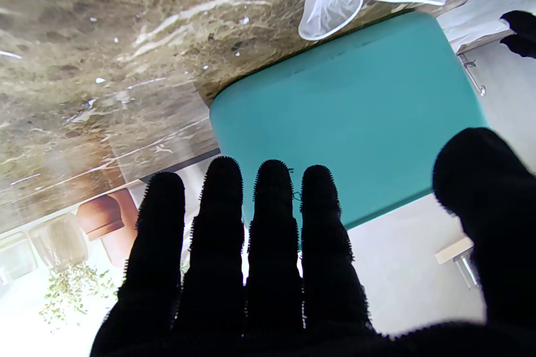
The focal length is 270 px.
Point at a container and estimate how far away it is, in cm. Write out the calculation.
Position in the image: (351, 119)
Edges: (312, 48), (383, 212)
Span in pixels = sqrt((383 - 312)^2 + (212 - 48)^2) = 179 px
Physical span: about 14.5 cm
Distance from the camera = focal length * physical span / span in pixels = 270 * 14.5 / 179 = 21.9 cm
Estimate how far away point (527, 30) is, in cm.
28.2
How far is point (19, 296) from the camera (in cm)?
48.4
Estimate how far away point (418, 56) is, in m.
0.229
